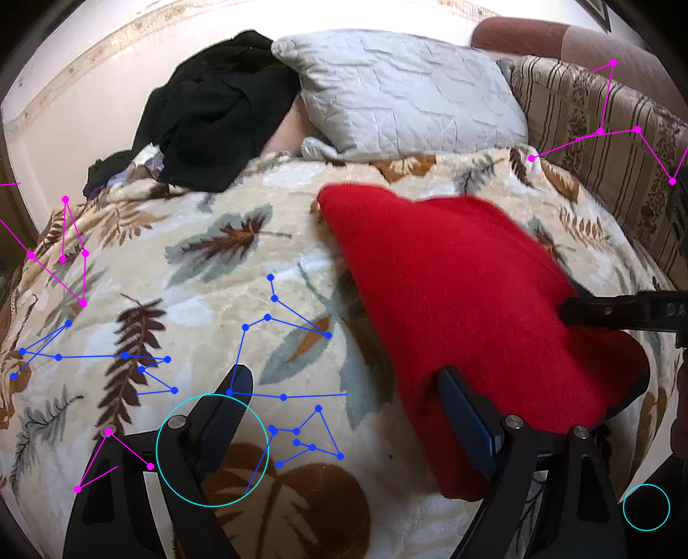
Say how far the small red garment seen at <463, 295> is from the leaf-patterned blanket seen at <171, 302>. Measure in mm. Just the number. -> 241
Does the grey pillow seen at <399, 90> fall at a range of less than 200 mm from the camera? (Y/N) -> N.
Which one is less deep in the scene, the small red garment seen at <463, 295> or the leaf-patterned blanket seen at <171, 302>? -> small red garment
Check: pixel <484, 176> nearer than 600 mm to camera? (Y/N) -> Y.
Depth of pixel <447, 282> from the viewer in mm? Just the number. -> 138
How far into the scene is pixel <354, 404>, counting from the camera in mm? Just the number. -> 154
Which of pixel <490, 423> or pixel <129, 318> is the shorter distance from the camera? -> pixel <490, 423>
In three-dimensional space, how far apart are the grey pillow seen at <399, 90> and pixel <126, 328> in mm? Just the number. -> 541
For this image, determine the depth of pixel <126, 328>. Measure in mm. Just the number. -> 186
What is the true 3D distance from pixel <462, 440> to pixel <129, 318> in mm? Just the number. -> 278
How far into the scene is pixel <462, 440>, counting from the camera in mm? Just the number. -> 77
